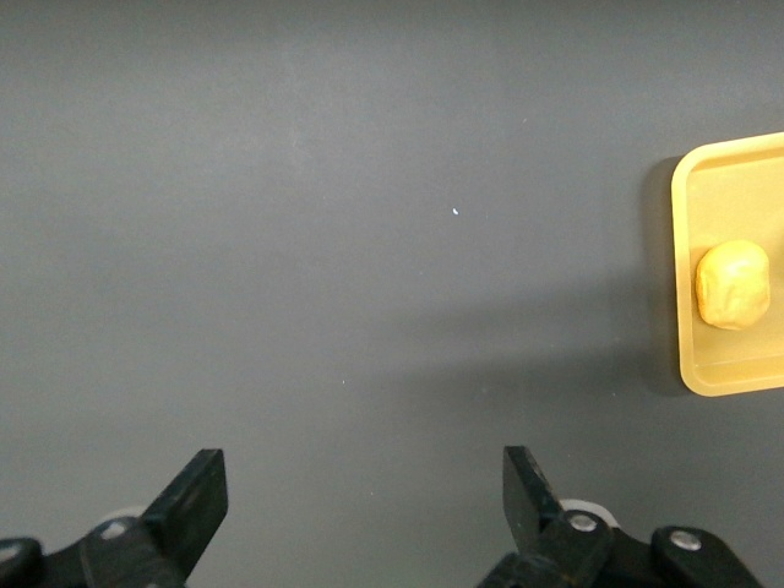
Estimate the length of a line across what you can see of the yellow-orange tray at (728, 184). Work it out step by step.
Actual size ≈ 26.4 cm
Edge pixels: (727, 141), (727, 393)
Apparent size = 393 − 141 = 252 px
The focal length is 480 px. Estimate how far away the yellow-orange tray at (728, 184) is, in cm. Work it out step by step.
Depth = focal length × actual size ÷ apparent size = 480 × 26.4 ÷ 252 = 50.3 cm
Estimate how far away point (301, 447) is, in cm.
55.6
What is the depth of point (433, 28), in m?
0.466
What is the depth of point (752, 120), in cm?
47.7
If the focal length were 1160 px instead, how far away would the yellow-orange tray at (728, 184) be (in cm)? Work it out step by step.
Depth = focal length × actual size ÷ apparent size = 1160 × 26.4 ÷ 252 = 121.5 cm
